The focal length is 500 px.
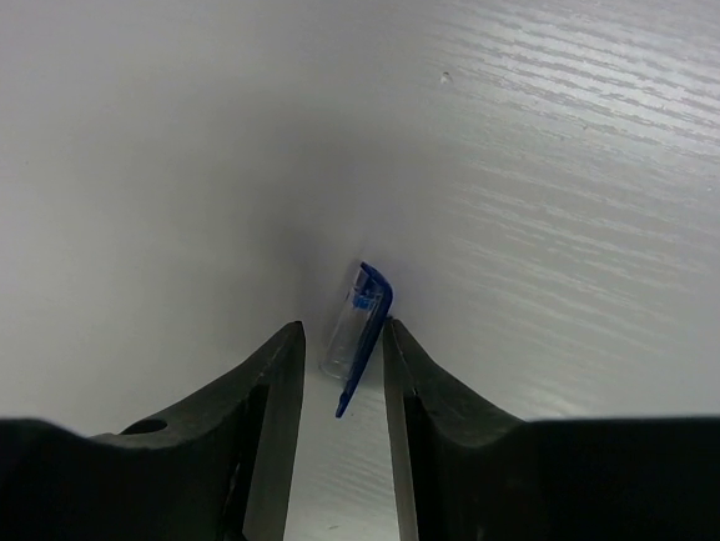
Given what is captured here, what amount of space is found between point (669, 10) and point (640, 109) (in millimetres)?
24

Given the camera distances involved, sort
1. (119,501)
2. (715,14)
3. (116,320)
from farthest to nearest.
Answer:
(116,320) → (715,14) → (119,501)

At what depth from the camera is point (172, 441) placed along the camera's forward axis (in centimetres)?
6.2

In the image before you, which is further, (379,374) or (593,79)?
(379,374)

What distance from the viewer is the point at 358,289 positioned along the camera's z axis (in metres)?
0.150

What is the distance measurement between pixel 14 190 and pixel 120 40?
6.0 cm

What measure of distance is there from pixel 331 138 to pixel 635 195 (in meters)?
0.086

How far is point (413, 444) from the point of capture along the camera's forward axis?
0.223 ft

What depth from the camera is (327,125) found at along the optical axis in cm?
13.9

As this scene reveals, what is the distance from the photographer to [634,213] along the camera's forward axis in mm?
135

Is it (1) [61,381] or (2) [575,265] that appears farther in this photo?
(1) [61,381]

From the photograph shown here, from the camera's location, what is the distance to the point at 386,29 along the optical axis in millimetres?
131

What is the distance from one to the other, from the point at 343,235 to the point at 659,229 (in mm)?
88

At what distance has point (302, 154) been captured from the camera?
14.2 centimetres

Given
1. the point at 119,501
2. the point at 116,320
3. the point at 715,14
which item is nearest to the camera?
the point at 119,501

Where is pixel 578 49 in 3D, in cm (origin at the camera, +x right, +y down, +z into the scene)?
(5.7, -5.7, 12.7)

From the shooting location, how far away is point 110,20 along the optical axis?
0.139 metres

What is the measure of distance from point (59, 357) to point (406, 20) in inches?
6.17

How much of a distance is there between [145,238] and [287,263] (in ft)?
0.152

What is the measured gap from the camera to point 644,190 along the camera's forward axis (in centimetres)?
13.3

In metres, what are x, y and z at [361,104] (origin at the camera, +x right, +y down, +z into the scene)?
(0.000, -0.046, 0.137)

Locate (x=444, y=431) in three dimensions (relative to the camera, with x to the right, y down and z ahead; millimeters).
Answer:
(12, 22, 67)
